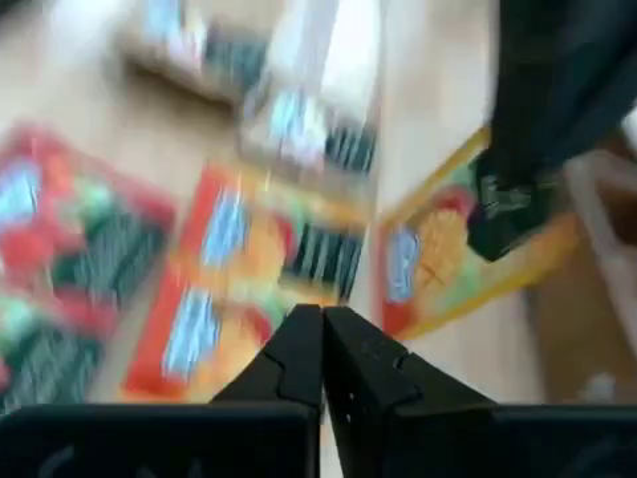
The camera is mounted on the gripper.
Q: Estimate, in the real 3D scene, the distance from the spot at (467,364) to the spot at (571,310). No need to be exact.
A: 0.06 meters
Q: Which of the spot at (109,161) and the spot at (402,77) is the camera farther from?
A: The spot at (402,77)
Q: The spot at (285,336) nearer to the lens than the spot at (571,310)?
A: Yep
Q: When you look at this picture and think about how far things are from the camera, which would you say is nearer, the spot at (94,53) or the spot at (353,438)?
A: The spot at (353,438)
